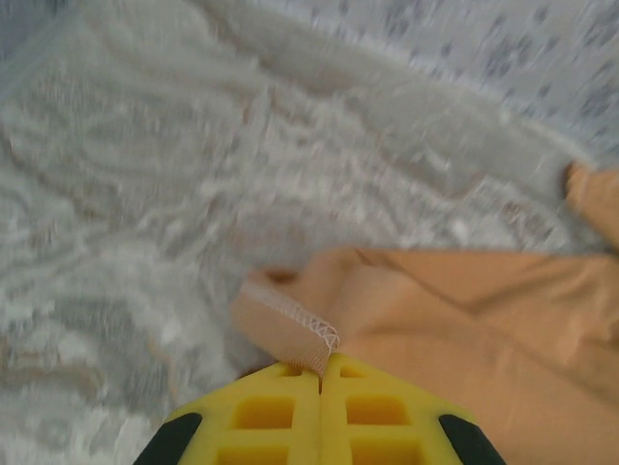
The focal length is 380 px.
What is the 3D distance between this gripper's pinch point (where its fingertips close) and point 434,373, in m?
0.160

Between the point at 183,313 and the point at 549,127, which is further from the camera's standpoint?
the point at 549,127

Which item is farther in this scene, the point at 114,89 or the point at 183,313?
the point at 114,89

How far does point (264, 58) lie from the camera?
0.353 metres

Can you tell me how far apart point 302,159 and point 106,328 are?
18.7 centimetres

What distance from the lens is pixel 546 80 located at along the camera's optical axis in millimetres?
393

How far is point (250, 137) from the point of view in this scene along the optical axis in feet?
1.024

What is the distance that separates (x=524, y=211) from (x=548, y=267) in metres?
0.059

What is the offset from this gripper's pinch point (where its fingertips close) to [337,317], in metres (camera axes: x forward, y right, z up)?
(0.131, 0.012, -0.015)

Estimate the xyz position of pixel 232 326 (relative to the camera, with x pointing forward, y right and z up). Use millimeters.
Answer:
(246, -53, -61)

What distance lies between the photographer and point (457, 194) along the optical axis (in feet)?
1.100

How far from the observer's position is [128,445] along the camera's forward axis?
0.679ft

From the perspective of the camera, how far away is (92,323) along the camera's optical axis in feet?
0.750

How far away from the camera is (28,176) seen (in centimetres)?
25.7

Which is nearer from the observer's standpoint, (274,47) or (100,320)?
(100,320)

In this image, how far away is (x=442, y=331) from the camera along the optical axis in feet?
0.798

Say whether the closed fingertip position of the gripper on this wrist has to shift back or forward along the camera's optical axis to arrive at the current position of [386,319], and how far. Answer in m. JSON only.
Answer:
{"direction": "forward", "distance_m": 0.136}

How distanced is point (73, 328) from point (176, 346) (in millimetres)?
61

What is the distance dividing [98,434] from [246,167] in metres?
0.198

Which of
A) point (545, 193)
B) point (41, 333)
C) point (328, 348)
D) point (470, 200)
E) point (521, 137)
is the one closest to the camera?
point (328, 348)

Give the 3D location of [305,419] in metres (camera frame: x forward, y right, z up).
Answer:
(0.062, -0.001, -0.031)

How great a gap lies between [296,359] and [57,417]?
0.197 m

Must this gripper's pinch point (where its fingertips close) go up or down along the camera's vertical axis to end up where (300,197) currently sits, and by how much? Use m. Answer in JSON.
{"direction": "up", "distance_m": 0.063}

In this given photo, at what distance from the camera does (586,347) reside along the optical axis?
0.929ft

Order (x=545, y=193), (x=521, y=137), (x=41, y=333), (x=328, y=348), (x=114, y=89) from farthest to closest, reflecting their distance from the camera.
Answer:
(x=521, y=137) > (x=545, y=193) > (x=114, y=89) > (x=41, y=333) > (x=328, y=348)

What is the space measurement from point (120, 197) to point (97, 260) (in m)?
0.048

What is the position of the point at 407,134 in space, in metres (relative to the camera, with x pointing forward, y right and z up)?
(0.353, 0.087, 0.092)
